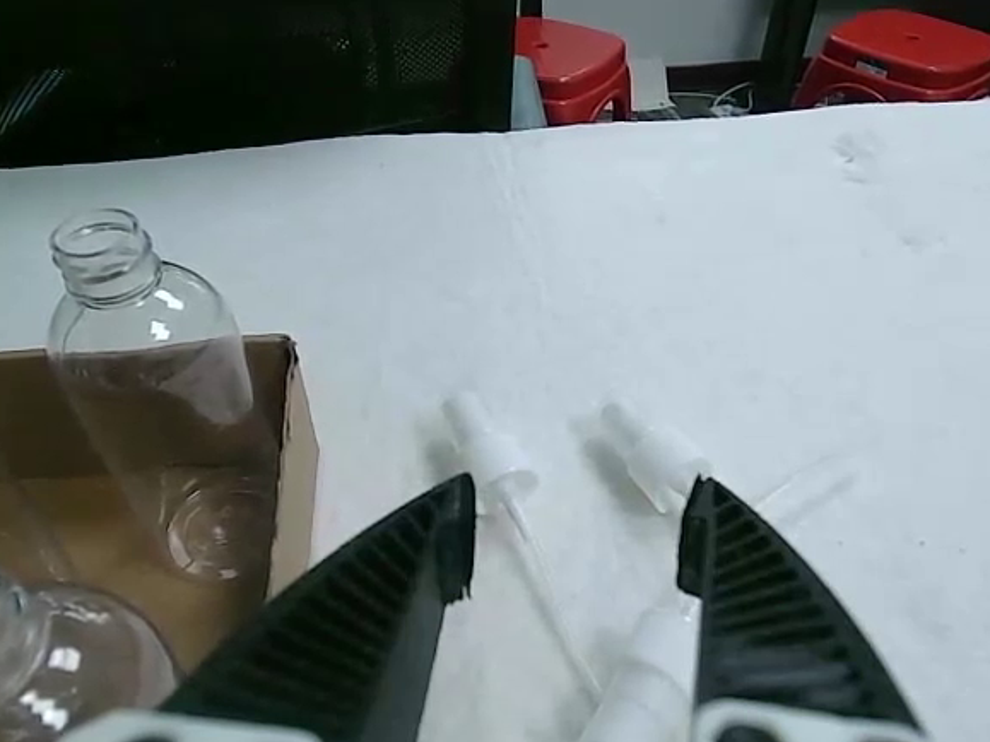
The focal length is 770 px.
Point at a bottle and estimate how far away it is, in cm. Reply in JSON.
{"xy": [146, 342], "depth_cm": 18.2}
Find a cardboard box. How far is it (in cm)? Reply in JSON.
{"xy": [28, 419], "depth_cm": 24.8}
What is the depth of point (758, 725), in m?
0.074
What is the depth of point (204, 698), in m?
0.086
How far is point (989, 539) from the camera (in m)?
0.257
